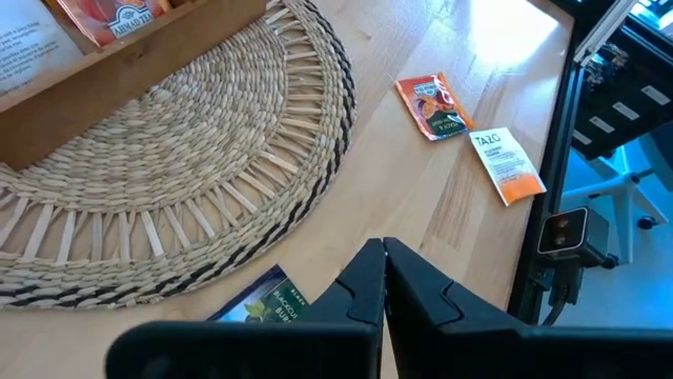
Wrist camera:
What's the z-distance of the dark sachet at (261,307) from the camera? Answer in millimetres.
237 millimetres

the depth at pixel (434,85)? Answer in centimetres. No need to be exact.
37 centimetres

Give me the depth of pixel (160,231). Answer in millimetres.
235 millimetres

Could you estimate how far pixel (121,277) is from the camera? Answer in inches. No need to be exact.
9 inches

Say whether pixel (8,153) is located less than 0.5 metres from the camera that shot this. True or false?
true

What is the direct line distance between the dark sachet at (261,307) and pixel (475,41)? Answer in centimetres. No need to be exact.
41 centimetres

